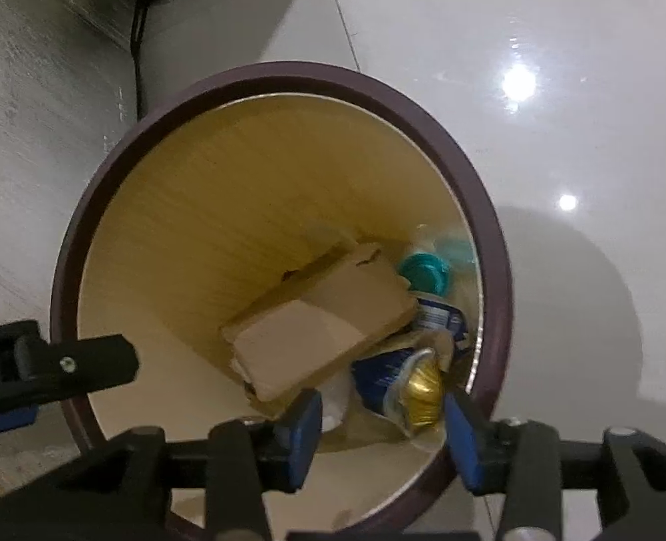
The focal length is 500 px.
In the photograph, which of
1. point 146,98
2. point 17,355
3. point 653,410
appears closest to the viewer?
point 17,355

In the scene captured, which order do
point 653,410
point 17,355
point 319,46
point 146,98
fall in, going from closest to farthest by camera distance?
point 17,355 < point 653,410 < point 319,46 < point 146,98

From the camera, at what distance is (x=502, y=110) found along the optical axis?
0.466 metres

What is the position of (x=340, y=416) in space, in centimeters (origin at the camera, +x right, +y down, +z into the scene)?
(0.5, 12.1, 39.9)

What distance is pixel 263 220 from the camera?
374 millimetres

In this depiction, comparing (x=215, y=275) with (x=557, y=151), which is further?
(x=557, y=151)

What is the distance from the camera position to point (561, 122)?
44.4 centimetres

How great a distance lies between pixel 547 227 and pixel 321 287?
23.1 centimetres

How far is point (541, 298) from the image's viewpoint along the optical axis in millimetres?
423

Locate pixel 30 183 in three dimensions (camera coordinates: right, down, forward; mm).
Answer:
(-274, -78, 381)

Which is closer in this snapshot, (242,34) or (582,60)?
(582,60)

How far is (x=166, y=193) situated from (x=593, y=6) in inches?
19.56

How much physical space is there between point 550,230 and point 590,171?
0.074 metres

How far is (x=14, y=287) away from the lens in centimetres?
33.7

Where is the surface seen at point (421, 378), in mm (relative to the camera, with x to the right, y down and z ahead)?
(67, 83, 372)

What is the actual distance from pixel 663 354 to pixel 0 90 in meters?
0.656

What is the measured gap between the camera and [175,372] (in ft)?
1.080

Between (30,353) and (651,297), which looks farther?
(651,297)

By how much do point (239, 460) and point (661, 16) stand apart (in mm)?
611

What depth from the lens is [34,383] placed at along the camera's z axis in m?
0.119

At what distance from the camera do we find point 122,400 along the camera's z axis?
10.72 inches

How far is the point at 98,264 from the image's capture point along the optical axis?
0.276 meters

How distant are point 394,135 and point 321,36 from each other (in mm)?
384
